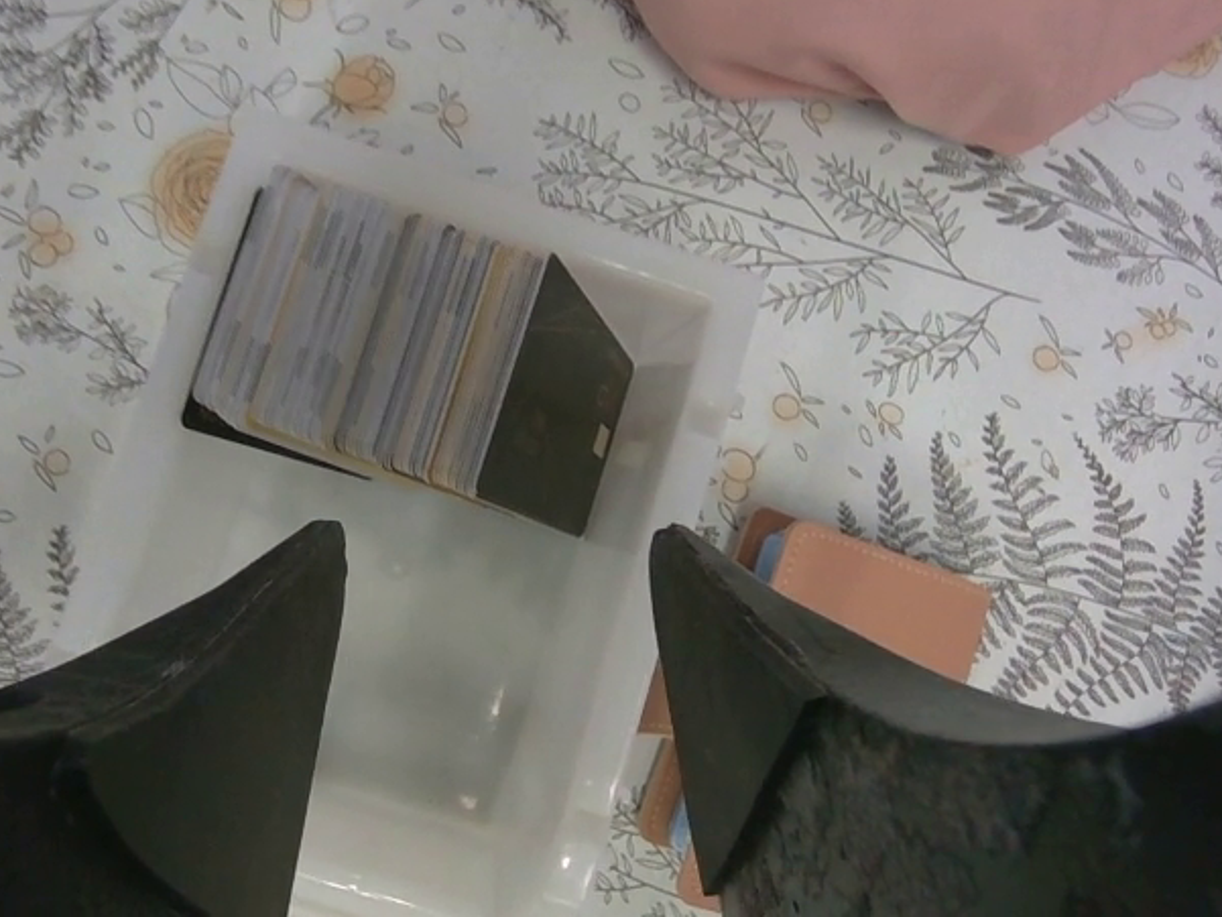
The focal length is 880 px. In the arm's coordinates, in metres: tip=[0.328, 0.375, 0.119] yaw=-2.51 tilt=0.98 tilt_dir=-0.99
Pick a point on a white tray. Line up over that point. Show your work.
White tray: pixel (495, 657)
Spot straight below the gripper: (476, 541)
Offset right in the picture ≈ 0.006 m
Offset up in the picture ≈ -0.034 m
Picture right, in the arm's axes = (cos(yaw), sin(yaw)) = (cos(-2.51), sin(-2.51)) = (-0.807, -0.590)
Picture up, in the arm's axes = (-sin(yaw), cos(yaw)) = (0.590, -0.807)
Move = offset right * picture right + offset up * picture up = 0.006 * (-0.807, -0.590) + (-0.034) * (0.590, -0.807) = (-0.025, 0.024) m
Goal = tip + move = (0.328, 0.375) + (-0.025, 0.024) = (0.303, 0.399) m
Length of the move = sqrt((-0.025)^2 + 0.024^2) = 0.035 m
Lined up before moving (within 0.02 m)? 0.035 >= 0.02, so no
